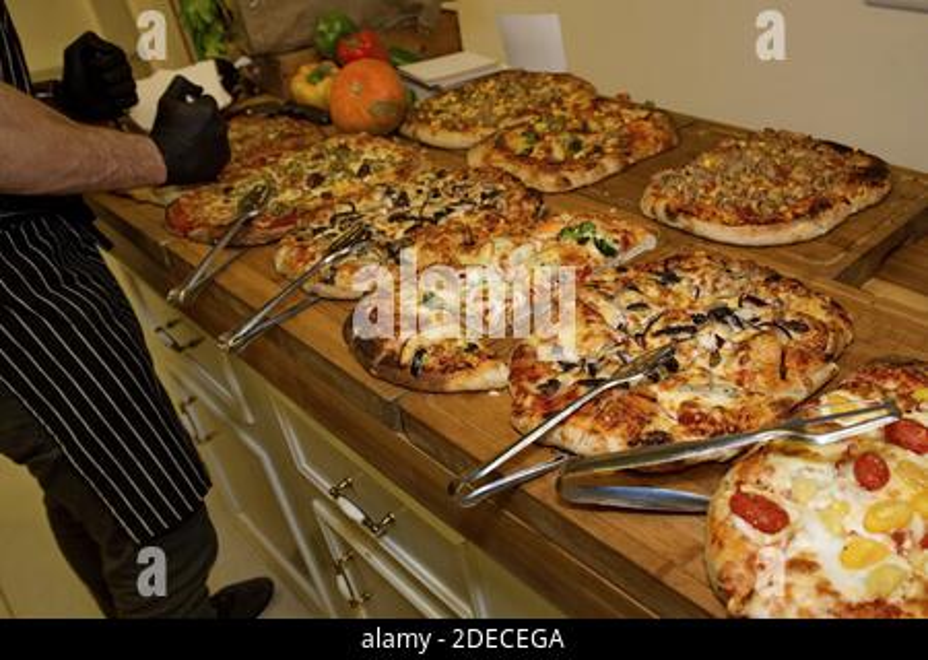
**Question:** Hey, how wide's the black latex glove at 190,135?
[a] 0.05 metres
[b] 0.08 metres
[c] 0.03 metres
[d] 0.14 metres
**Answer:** [b]

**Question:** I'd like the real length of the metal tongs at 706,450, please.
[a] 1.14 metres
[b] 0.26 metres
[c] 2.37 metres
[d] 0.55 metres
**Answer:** [b]

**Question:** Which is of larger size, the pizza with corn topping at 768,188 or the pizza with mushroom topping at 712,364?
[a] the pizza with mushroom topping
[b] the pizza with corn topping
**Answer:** [a]

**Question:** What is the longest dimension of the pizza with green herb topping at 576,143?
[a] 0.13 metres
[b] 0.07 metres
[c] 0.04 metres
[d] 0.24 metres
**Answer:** [d]

